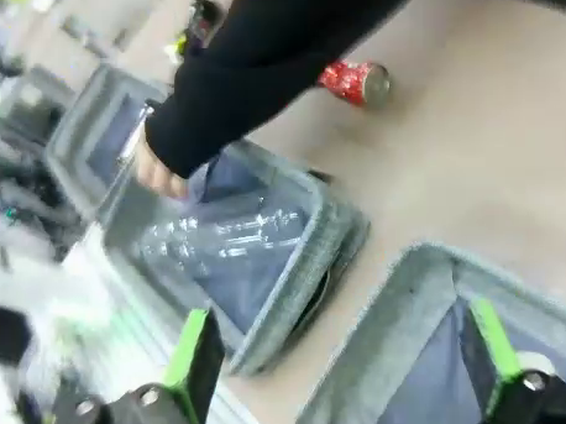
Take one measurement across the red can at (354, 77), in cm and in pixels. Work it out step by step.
Real span: about 5.0 cm
Opposite edges: (351, 104), (357, 63)
Span in the image = sqrt((357 - 351)^2 + (104 - 63)^2) = 41 px
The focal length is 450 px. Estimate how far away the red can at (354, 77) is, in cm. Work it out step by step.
Distance from the camera = focal length * real span / span in the image = 450 * 5.0 / 41 = 54.9 cm
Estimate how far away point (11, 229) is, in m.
2.031
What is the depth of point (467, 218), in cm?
43.4
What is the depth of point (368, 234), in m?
0.480
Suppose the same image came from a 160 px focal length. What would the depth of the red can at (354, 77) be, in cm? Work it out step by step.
Distance from the camera = focal length * real span / span in the image = 160 * 5.0 / 41 = 19.5 cm
